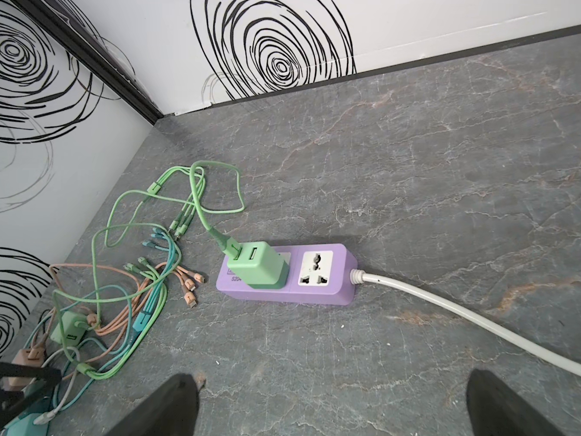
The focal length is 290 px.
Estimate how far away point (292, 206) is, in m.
0.384
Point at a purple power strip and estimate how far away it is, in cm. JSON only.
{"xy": [336, 292], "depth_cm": 26.6}
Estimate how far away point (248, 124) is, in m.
0.530
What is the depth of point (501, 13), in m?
0.366
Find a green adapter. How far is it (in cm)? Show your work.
Position in the image: (258, 265)
Endpoints: (241, 249), (282, 287)
Apparent span = sqrt((282 - 241)^2 + (287 - 249)^2) = 56 px
Real span: about 5.2 cm
Distance = focal length * real span / apparent span = 290 * 5.2 / 56 = 26.9 cm
